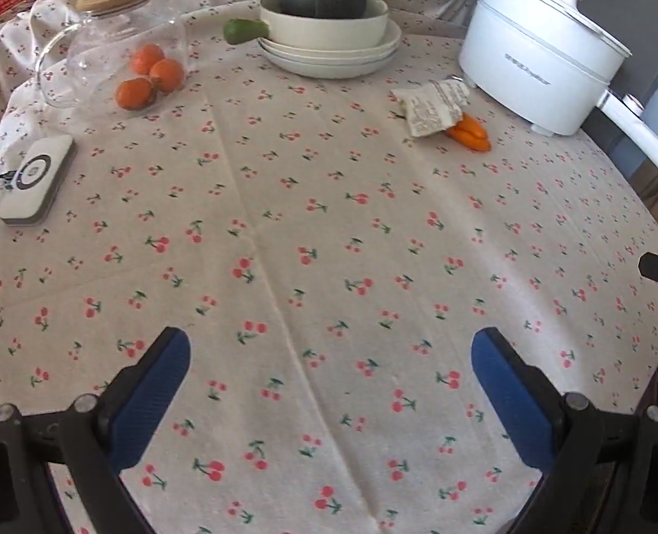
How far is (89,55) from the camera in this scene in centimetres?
21.3

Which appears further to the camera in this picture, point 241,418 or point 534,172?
point 534,172

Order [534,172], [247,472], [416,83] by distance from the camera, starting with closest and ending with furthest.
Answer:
[247,472] < [534,172] < [416,83]

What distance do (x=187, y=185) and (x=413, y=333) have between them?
198 mm

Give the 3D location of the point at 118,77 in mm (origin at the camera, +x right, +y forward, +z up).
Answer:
(-254, 296, 220)

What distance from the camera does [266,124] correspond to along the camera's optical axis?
28.6 centimetres

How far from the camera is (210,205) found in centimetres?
23.3

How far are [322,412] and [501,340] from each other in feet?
0.387

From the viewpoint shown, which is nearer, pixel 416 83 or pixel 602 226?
pixel 602 226

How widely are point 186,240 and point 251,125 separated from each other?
5.19 inches

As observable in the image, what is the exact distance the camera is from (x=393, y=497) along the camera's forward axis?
15.9 cm

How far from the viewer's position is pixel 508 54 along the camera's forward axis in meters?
0.305

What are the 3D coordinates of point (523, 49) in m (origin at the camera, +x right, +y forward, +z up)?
(0.233, 0.285, 0.251)

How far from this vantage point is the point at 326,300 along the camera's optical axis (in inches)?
8.47

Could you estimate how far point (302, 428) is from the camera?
0.572 ft

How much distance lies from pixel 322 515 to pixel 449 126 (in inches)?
12.32

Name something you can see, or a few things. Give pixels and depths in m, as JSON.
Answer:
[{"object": "cherry-print tablecloth", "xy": [322, 242], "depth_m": 0.236}, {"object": "white electric pot", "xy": [535, 57], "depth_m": 0.281}, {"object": "crumpled white wrapper", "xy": [433, 106], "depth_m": 0.280}]

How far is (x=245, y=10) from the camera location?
0.332m
